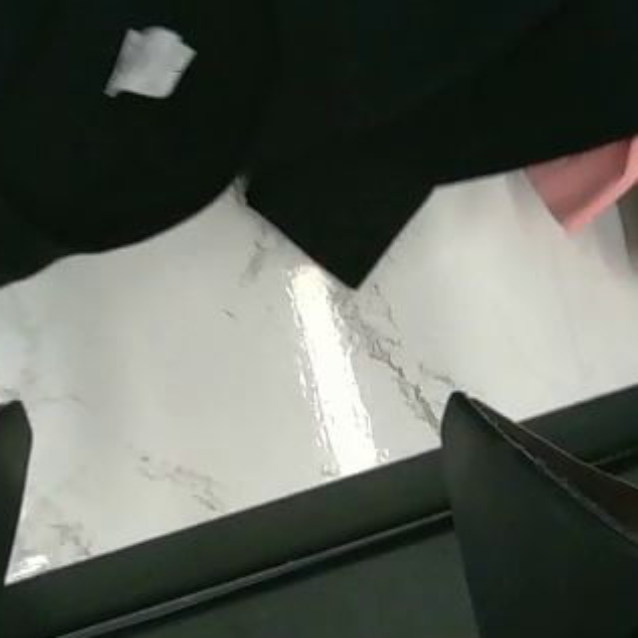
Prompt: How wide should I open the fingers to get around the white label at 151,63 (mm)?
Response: 25 mm

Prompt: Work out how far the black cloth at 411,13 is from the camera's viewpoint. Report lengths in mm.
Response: 310 mm

